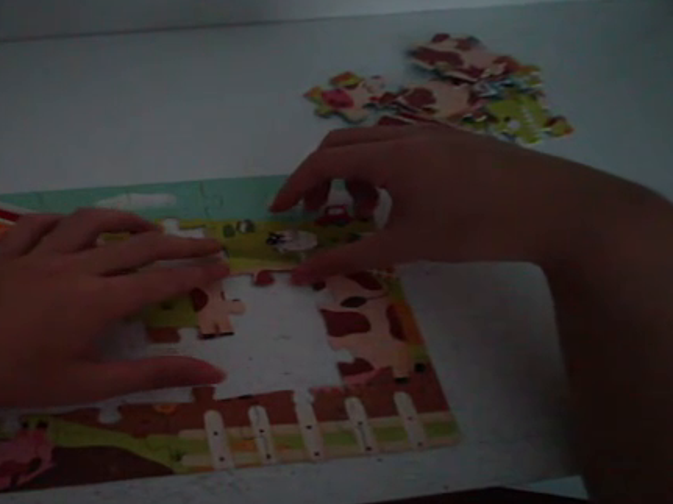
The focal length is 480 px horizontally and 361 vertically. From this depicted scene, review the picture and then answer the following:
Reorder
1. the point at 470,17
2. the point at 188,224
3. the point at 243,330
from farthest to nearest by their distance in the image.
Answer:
1. the point at 470,17
2. the point at 188,224
3. the point at 243,330

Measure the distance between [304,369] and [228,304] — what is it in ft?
0.210

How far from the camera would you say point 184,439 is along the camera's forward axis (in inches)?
8.76

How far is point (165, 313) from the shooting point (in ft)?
0.843

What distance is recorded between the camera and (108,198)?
289 millimetres

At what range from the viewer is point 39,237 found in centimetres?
20.8

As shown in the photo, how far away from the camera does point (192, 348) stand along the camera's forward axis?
0.826 ft

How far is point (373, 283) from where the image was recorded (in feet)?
1.016

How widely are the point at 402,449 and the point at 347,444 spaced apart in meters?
0.029

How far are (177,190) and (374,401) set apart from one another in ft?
0.667

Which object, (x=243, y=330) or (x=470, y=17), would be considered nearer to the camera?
(x=243, y=330)

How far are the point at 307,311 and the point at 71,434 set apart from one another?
15.8cm

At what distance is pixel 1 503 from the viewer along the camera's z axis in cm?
17.5

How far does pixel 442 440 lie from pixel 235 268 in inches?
6.48

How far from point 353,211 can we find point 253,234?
2.68 inches

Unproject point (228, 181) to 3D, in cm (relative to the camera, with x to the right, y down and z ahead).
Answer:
(-6.9, -6.2, 32.5)

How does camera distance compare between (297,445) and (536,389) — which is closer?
(297,445)

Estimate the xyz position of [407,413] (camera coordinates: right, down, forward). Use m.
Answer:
(0.038, 0.113, 0.272)

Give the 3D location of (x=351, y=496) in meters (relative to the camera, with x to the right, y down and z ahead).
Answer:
(0.011, 0.160, 0.238)

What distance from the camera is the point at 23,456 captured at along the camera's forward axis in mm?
189

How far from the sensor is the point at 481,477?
0.882 ft

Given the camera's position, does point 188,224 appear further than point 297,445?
Yes

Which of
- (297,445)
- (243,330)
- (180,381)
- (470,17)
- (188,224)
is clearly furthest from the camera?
(470,17)
